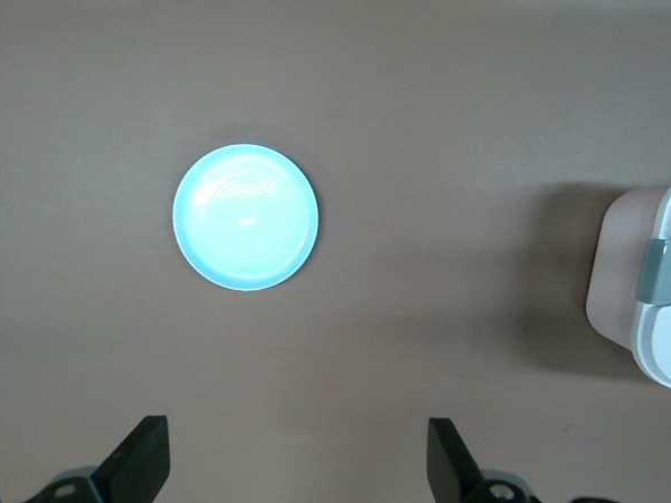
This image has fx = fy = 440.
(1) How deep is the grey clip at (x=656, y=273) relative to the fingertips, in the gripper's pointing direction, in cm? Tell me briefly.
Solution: Roughly 26.7 centimeters.
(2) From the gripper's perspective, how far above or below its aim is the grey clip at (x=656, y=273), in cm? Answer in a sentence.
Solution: Nudge it 4.2 centimeters up.
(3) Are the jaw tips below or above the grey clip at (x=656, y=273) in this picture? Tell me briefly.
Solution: The jaw tips appear below the grey clip at (x=656, y=273) in the picture.
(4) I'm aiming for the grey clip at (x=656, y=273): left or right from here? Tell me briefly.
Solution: Going by the photo, right.
